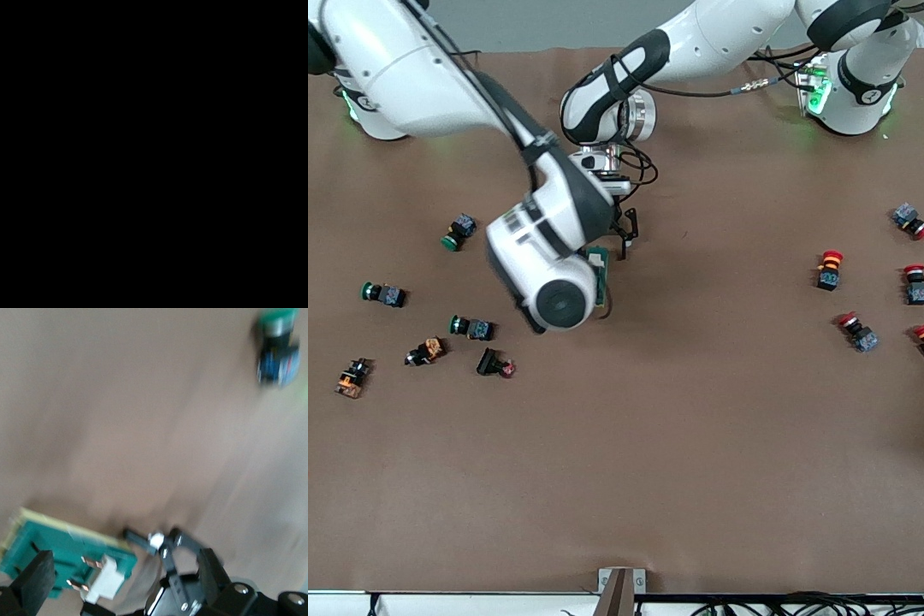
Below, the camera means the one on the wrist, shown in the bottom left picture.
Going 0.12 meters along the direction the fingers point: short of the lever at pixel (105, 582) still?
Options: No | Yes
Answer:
No
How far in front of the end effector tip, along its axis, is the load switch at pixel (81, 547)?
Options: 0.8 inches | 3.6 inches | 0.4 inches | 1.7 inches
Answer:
1.7 inches
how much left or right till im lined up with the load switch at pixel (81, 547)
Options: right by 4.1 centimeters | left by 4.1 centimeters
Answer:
left by 4.1 centimeters
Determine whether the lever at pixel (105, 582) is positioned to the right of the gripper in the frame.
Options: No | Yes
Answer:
No
